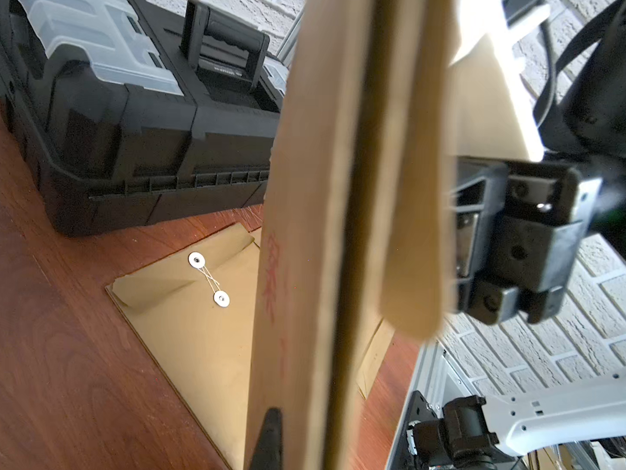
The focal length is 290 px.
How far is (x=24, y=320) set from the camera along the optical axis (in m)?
0.243

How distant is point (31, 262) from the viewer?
0.270 metres

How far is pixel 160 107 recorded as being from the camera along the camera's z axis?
0.845 ft

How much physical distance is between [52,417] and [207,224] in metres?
0.287

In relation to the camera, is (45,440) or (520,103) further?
(45,440)

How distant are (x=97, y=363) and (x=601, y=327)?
854 millimetres

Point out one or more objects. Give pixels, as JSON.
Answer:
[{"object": "bag", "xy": [307, 253]}]

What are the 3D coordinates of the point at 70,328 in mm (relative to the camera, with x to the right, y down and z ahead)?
(-243, 87, 263)

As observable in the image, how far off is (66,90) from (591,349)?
0.922 meters

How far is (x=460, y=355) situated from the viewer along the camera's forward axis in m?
0.762

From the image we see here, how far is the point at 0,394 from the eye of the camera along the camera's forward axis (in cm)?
20.9

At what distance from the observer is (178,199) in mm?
358

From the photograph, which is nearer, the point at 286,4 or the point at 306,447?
the point at 306,447

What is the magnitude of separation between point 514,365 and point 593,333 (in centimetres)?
16.0

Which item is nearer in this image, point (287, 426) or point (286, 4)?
point (287, 426)

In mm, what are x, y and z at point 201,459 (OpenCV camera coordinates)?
(-116, 220, 281)

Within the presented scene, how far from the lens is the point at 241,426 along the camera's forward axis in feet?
1.070

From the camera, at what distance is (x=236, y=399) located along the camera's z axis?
33.8cm
